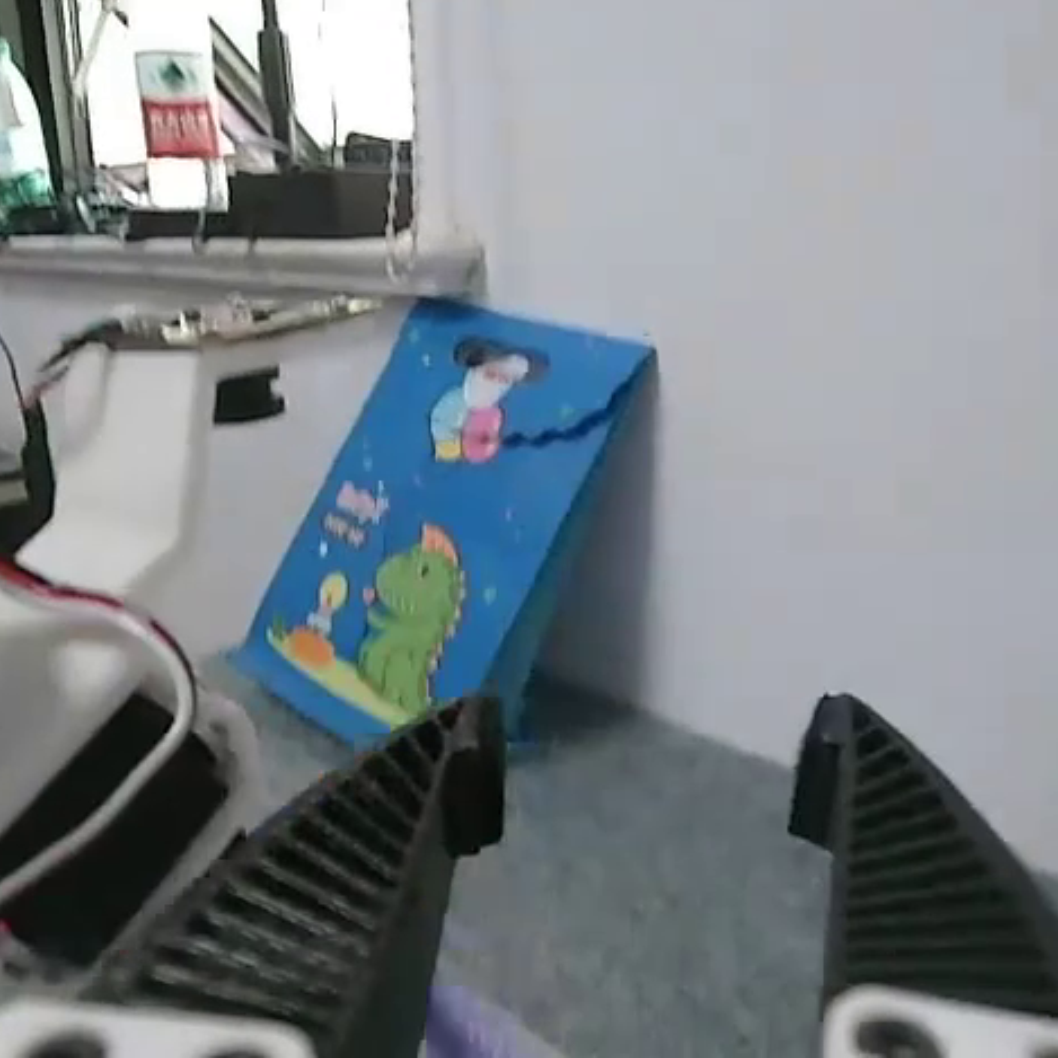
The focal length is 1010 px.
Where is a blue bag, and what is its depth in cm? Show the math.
Pixel: (407, 601)
Edges: (360, 741), (511, 318)
Apparent size = sqrt((511 - 360)**2 + (741 - 318)**2) = 449 px
Physical size ~ 25.7 cm
Distance from the camera = focal length * physical size / apparent size = 1010 * 25.7 / 449 = 57.8 cm
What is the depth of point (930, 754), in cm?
48.9
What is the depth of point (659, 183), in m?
0.53
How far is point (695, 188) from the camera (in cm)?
52.0
